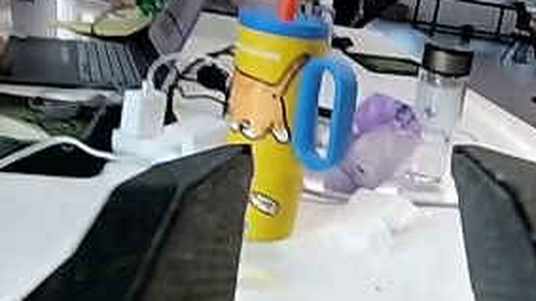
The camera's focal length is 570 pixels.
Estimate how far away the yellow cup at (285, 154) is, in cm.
54.2
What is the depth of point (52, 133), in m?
0.68
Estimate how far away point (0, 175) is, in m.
0.58
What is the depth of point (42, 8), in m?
1.21
